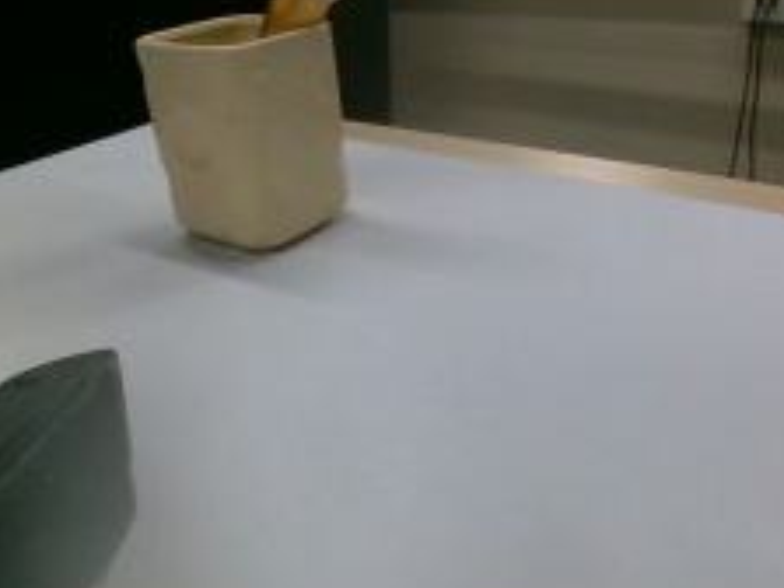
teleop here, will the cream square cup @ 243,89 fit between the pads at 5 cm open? No
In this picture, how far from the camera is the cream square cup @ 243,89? 36.3 cm
